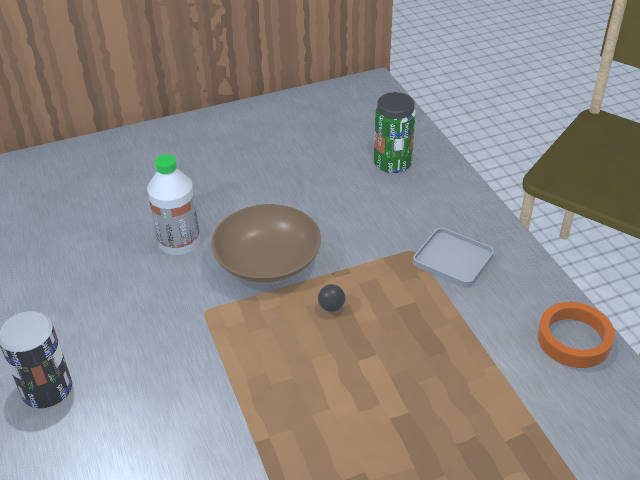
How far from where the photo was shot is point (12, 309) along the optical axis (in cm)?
121.9

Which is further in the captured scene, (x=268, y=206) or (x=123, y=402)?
(x=268, y=206)

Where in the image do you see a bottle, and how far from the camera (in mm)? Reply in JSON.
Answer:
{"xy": [173, 208], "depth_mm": 1236}

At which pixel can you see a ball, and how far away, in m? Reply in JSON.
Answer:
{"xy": [331, 298], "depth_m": 1.177}

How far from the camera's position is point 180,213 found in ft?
4.090

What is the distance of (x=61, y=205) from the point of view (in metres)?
1.392

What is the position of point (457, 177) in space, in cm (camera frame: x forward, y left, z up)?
(143.0, -23.5, 10.7)

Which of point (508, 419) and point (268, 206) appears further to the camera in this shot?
point (268, 206)

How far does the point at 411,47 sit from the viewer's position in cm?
345.2

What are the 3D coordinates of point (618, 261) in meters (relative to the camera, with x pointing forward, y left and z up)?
(2.502, -0.891, -0.064)

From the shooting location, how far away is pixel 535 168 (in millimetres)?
2094

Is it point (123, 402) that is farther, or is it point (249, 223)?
point (249, 223)

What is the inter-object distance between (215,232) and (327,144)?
333 millimetres

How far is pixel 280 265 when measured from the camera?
1.271 meters

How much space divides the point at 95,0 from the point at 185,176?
0.376m

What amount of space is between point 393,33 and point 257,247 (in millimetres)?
2441

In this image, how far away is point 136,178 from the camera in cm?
144.2

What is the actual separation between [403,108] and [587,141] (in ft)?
3.241

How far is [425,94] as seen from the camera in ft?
10.465
